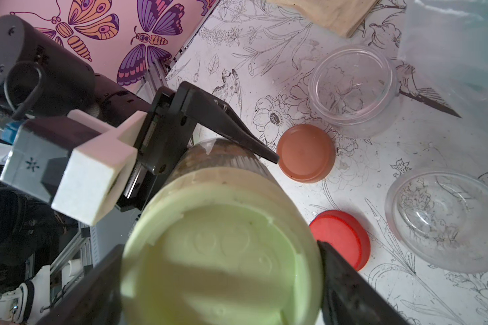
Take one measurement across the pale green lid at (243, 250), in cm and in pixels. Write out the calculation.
True size ≈ 6.8 cm
Edge pixels: (125, 250), (317, 250)
Apparent size = 317 - 125 = 192 px
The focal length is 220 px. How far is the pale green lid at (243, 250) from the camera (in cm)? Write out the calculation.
Distance = focal length · true size / apparent size = 220 · 6.8 / 192 = 7.8 cm
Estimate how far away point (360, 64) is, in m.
0.23
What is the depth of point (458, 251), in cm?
23.0
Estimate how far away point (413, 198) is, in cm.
26.1
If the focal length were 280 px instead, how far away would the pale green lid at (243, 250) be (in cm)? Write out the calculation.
Distance = focal length · true size / apparent size = 280 · 6.8 / 192 = 9.9 cm
